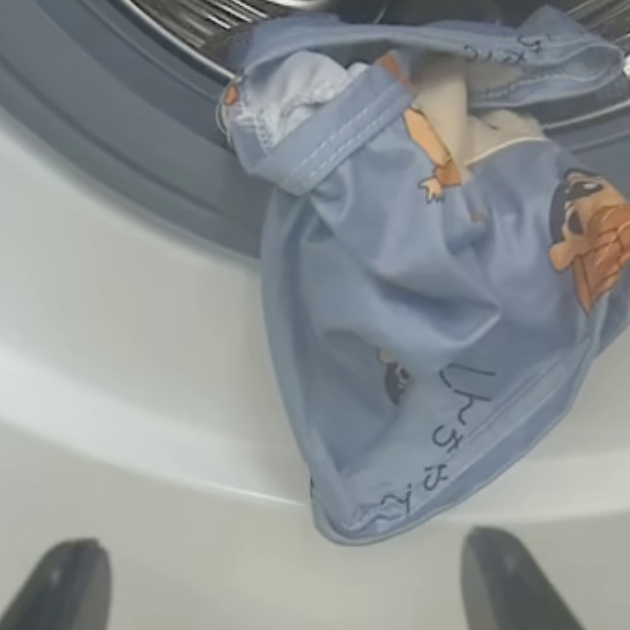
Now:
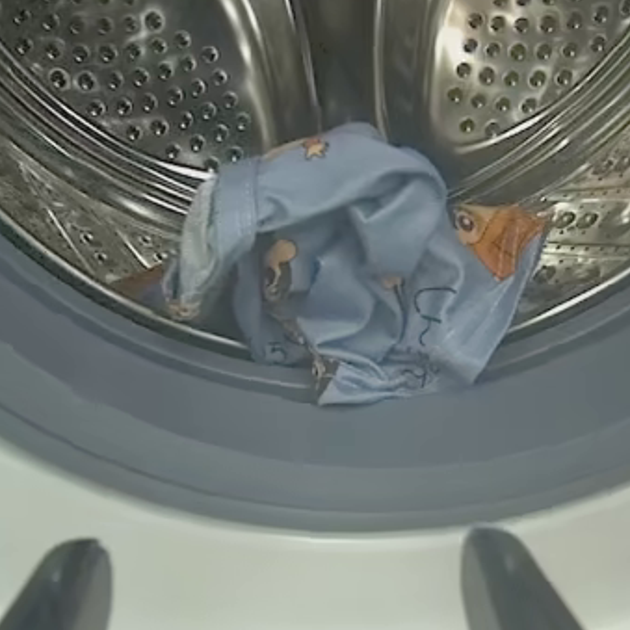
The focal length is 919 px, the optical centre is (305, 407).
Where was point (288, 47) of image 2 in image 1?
out of view
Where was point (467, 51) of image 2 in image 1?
out of view
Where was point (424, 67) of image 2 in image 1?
out of view
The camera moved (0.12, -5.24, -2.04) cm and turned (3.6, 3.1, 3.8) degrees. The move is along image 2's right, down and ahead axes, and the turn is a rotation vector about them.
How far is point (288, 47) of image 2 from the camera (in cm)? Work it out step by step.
In image 1: out of view, so can't triangulate
Estimated depth ≈ 45.7 cm
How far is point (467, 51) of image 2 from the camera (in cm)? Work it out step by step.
In image 1: out of view, so can't triangulate
Estimated depth ≈ 47.3 cm
